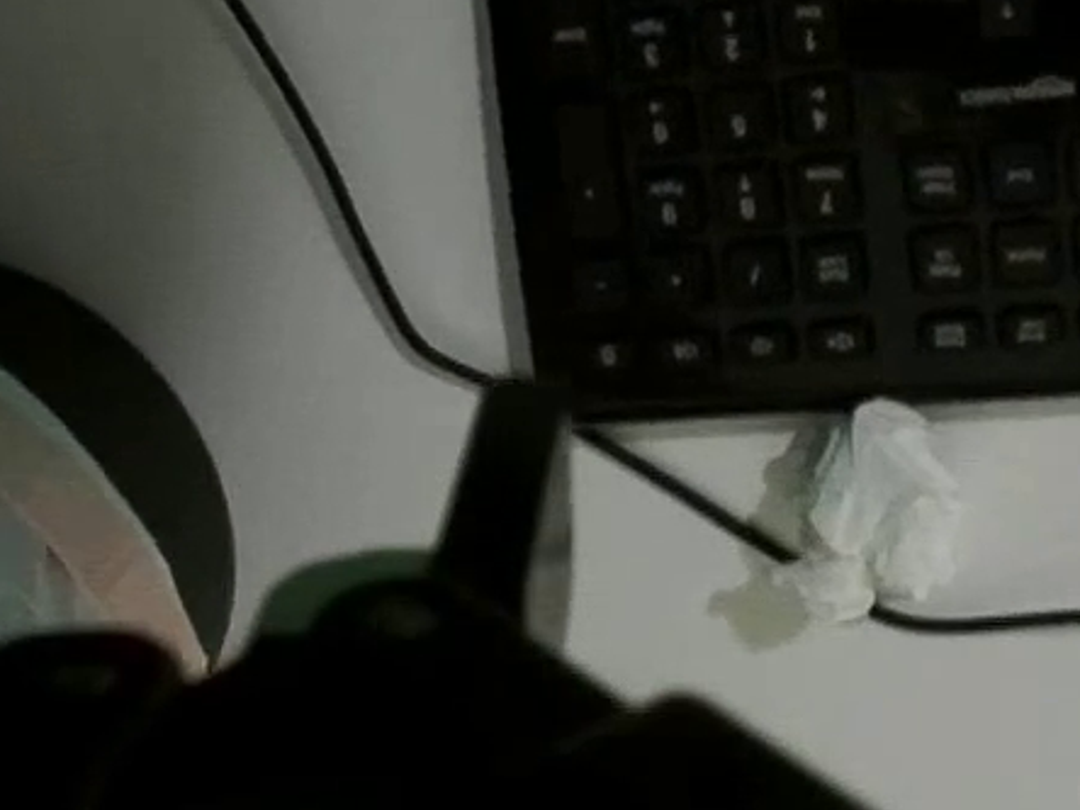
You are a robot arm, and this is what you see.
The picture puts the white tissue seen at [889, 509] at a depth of 426 mm.
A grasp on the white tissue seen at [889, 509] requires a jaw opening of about 39 mm.
